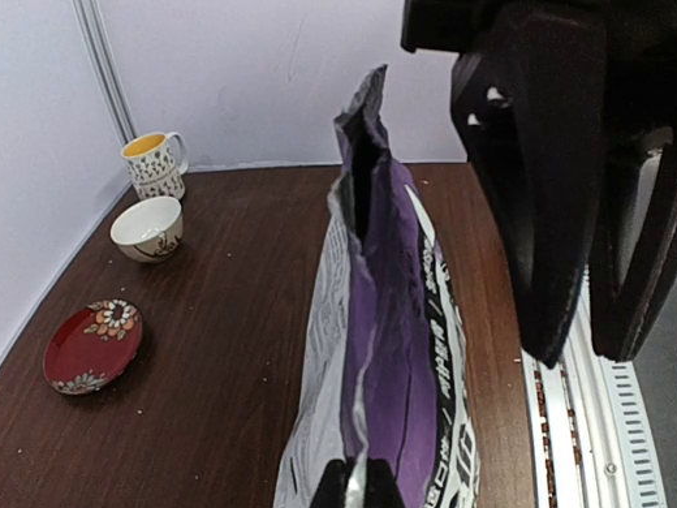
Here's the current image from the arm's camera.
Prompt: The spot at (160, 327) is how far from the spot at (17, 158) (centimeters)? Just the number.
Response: 39.2

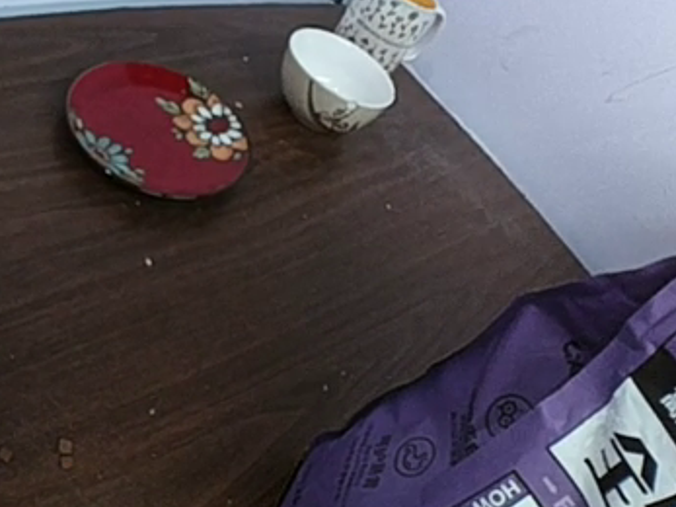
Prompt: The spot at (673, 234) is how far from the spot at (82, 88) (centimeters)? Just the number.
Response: 68.7

